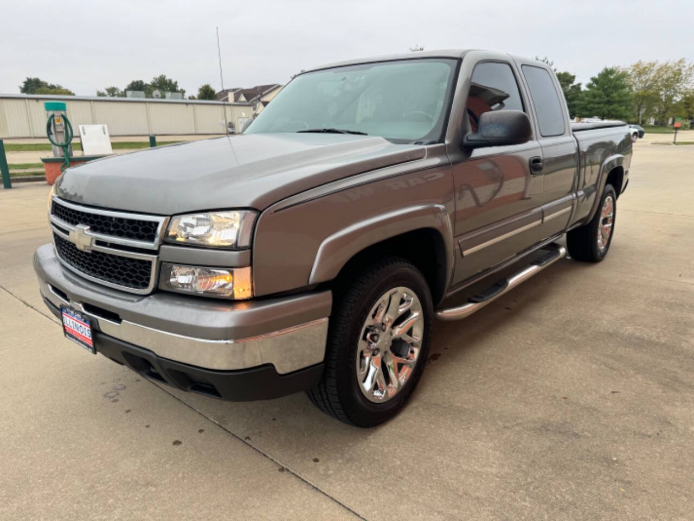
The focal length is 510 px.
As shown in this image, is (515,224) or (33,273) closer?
(515,224)

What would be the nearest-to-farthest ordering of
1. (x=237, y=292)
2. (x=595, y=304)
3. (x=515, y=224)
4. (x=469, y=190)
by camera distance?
(x=237, y=292) < (x=469, y=190) < (x=515, y=224) < (x=595, y=304)

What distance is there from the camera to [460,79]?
9.70 ft

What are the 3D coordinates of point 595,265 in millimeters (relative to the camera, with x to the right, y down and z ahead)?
(2531, 47, 5250)

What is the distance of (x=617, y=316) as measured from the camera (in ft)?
12.6

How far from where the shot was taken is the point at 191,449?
7.77 ft

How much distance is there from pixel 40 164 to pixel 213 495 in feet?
54.3

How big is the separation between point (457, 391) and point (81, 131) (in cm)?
1419

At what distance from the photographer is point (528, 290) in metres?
4.52

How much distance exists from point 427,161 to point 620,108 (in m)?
55.9

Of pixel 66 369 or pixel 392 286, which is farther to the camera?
pixel 66 369

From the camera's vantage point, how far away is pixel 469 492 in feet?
6.72

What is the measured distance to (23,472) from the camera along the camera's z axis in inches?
86.9

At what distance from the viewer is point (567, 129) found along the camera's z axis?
164 inches

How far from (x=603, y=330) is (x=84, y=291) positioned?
324cm

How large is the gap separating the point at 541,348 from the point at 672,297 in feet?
5.50

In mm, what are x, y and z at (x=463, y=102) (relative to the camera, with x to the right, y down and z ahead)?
(657, -889, 2895)

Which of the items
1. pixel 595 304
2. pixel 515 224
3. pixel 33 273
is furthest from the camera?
pixel 33 273

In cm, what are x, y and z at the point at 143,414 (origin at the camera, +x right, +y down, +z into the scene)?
(-105, 79, 265)

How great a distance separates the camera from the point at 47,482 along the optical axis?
7.04 feet

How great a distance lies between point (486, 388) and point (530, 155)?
158 centimetres

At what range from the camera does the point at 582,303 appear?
13.6 ft

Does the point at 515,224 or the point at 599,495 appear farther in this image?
the point at 515,224
